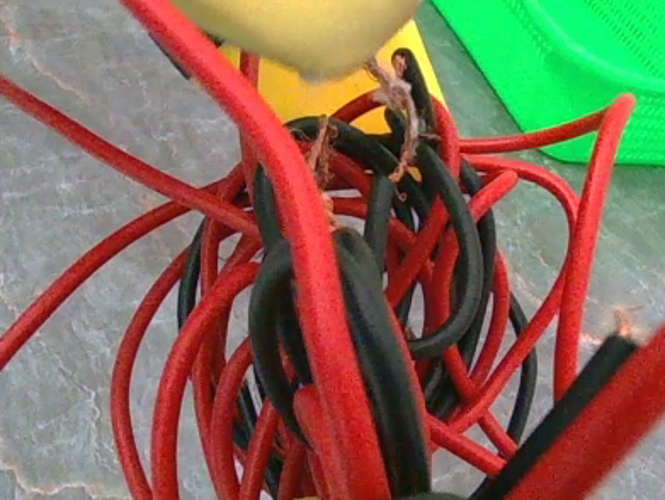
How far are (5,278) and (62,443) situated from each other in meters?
0.090

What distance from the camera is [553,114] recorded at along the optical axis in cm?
47.4

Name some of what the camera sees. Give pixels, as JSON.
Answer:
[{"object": "cables", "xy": [356, 288]}]

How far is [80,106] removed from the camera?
414mm

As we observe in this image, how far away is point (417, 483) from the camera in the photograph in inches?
2.54

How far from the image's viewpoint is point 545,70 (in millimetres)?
461

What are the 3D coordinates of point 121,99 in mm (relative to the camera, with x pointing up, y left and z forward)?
(91, 128, 428)

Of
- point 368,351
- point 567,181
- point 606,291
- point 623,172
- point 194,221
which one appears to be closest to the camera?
point 368,351

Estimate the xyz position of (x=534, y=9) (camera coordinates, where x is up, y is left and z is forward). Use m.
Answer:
(0.163, -0.138, 0.451)

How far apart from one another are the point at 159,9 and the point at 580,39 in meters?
0.705

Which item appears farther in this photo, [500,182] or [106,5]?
[106,5]

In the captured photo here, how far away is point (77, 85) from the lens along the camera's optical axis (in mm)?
427

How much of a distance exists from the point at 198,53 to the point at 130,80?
40.2 centimetres

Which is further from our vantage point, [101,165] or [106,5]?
[106,5]

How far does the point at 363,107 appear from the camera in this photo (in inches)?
5.57

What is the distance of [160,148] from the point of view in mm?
405

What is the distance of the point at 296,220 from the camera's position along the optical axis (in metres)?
0.061

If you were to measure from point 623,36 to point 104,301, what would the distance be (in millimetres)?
593
